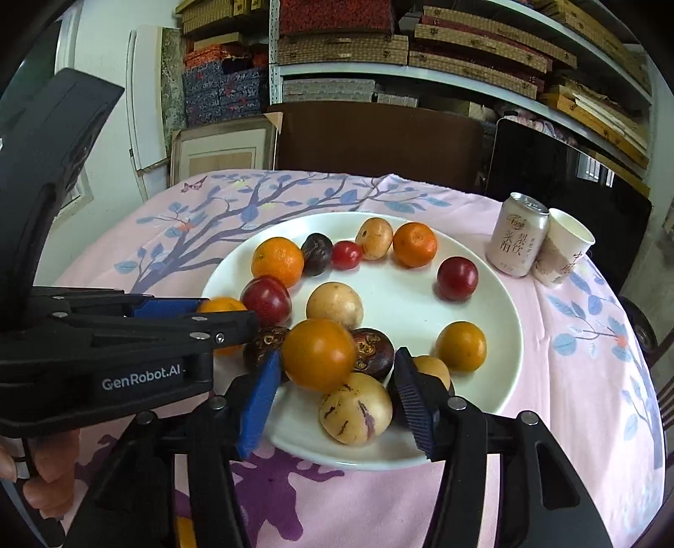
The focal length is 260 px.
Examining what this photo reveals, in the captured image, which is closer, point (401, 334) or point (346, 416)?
point (346, 416)

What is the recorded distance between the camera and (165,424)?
6.6 cm

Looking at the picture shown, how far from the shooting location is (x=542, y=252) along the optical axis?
0.24m

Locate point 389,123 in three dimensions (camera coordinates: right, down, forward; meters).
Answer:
(0.194, -0.628, 0.843)

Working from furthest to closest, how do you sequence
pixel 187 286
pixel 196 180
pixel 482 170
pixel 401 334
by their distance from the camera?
pixel 482 170 → pixel 196 180 → pixel 187 286 → pixel 401 334

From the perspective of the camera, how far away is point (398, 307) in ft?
0.73

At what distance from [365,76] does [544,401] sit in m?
1.17

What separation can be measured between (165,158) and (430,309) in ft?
5.00

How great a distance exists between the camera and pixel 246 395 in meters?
0.08

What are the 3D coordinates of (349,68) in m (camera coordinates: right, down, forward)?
(0.043, -0.855, 0.747)

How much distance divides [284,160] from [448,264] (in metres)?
1.02

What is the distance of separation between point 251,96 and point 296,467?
136.7 centimetres

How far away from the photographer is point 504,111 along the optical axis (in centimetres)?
74.1

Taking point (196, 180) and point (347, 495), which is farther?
point (196, 180)

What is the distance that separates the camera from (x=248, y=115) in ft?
3.32

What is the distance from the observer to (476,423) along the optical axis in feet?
0.21

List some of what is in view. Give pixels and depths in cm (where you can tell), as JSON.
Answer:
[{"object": "dark screen", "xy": [565, 177]}, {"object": "pale purple-streaked fruit", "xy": [356, 409], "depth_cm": 11.7}, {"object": "paper cup", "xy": [563, 249]}, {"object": "white plate", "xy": [405, 295], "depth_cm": 23.3}, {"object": "pale drink can", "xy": [516, 236], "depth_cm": 23.7}]

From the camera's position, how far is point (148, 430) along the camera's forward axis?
0.06 m
